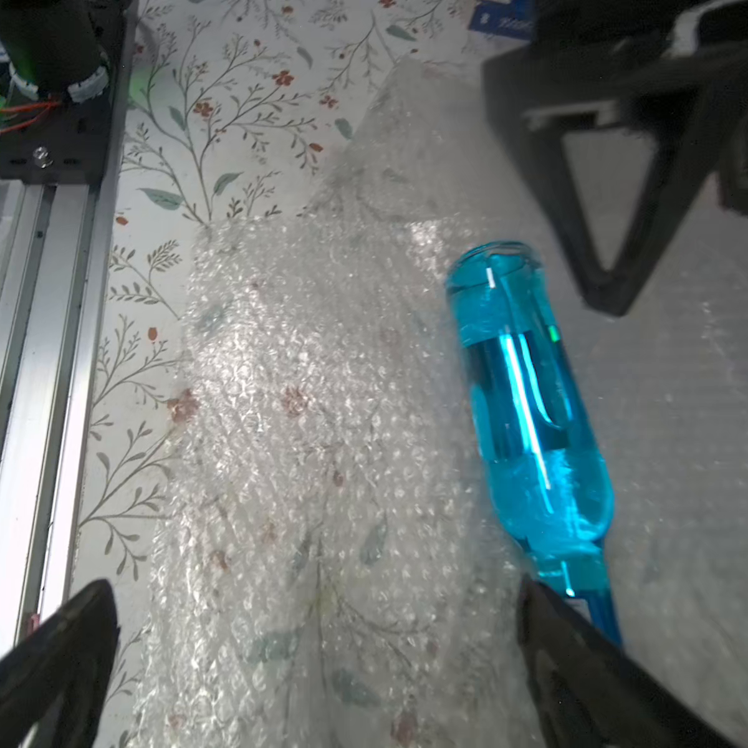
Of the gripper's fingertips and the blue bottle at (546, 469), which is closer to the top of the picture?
the blue bottle at (546, 469)
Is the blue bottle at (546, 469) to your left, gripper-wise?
no
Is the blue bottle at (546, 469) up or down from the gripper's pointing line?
down
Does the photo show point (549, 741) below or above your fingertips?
below
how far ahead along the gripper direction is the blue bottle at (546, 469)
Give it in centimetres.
8.7 centimetres
